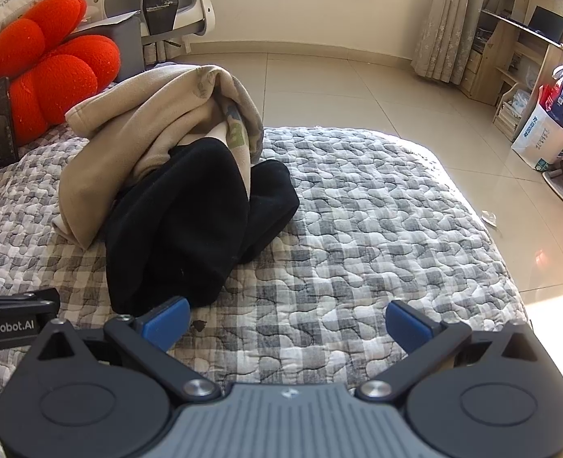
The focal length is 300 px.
office chair pixel:
[163, 3]
the spot at pixel [81, 390] to the spot at pixel [486, 57] dist (mm):
2427
black garment pixel:
[187, 222]
pixel of the crumpled beige garment:
[154, 137]
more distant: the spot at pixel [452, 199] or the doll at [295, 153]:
not in frame
